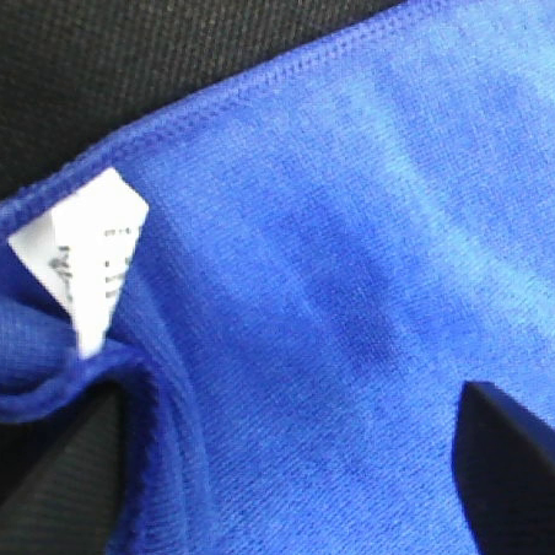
(1) Camera view: the white tag near [85, 263] left or right of the gripper? Tell me briefly.
Solution: Left, judging by the image.
(2) How much do I need to move up or down, in my own frame, to center the gripper on the white tag near [85, 263]? In centimeters, please. Tell me briefly.
Solution: About 3.4 cm up.
